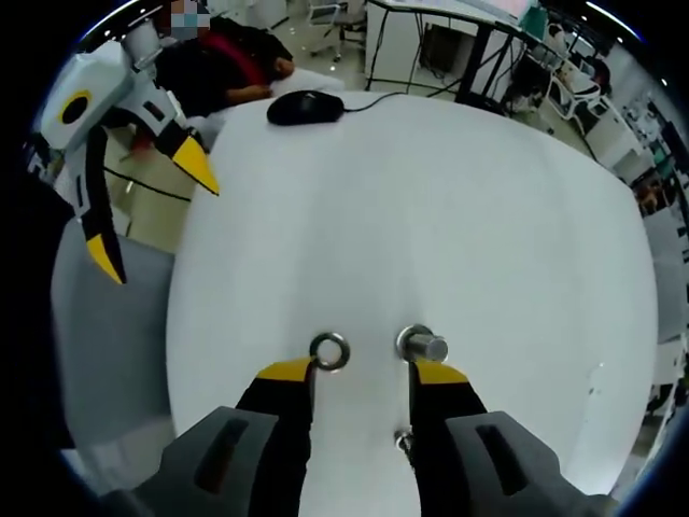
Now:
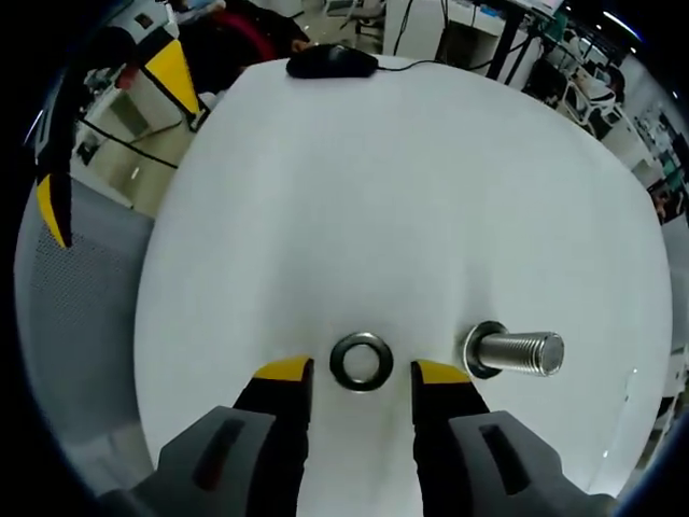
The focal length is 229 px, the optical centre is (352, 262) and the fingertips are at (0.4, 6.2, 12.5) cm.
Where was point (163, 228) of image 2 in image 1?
[182, 262]
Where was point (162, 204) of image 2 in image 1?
[180, 241]
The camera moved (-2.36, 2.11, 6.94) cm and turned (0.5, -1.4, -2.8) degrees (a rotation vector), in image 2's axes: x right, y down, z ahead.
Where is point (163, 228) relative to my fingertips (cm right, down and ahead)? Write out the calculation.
Same point in image 1: (182, 262)
Lens distortion: too large to triangulate
Depth by eye ≈ 14.8 cm
Right of the camera ≈ -16.6 cm
Down from the camera ≈ -3.0 cm
Offset = (right, down, depth) - fingertips = (-16.6, -3.0, 14.8) - (0.4, 6.2, 12.5) = (-17.0, -9.2, 2.3) cm
Between the fingers? no
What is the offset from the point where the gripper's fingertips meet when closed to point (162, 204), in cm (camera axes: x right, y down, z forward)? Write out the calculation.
Same point in image 1: (180, 241)
Lens distortion: too large to triangulate
Depth by eye ≈ 15.6 cm
Right of the camera ≈ -18.2 cm
Down from the camera ≈ -5.6 cm
Offset = (right, down, depth) - fingertips = (-18.2, -5.6, 15.6) - (0.4, 6.2, 12.5) = (-18.6, -11.8, 3.1) cm
Between the fingers? no
